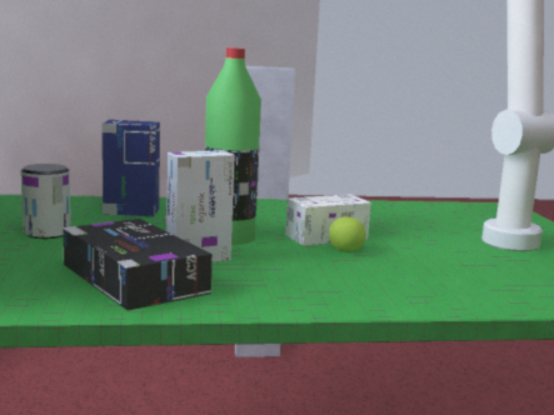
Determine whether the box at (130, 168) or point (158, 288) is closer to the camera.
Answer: point (158, 288)
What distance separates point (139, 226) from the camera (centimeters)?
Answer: 106
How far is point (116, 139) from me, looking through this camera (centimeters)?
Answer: 131
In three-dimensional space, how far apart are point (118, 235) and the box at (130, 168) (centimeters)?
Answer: 33
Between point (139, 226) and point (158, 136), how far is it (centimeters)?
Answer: 32
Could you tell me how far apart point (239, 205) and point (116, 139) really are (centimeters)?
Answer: 28
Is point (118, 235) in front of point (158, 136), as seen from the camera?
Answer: yes
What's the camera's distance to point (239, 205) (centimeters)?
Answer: 118
